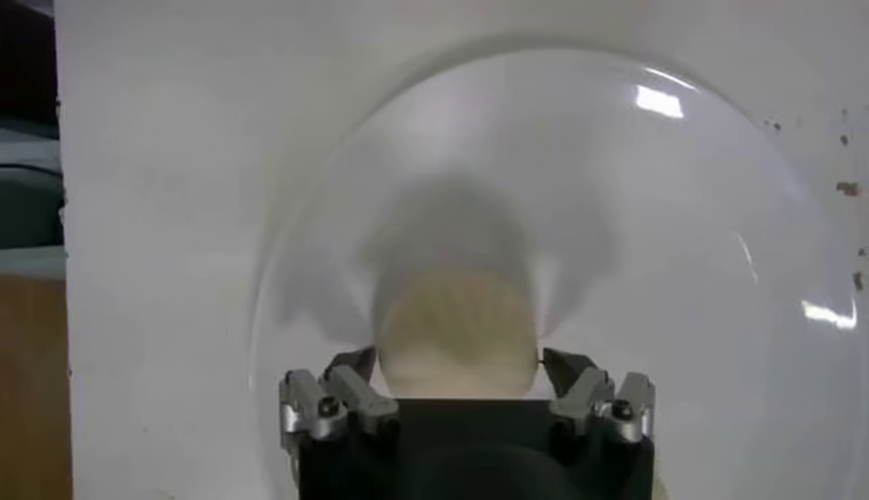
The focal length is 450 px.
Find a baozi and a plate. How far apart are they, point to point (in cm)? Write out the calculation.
Baozi: at (455, 318), depth ~ 24.8 cm
Plate: at (611, 205), depth ~ 24.4 cm
Gap in the image plane ~ 10.6 cm
Depth gap = 24.8 - 24.4 = 0.4 cm
Distance = sqrt(gap in the image plane**2 + depth gap**2) = sqrt(10.6**2 + 0.4**2) = 10.6 cm
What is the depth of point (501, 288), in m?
0.23
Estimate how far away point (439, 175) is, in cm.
23.3
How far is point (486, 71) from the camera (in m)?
0.22
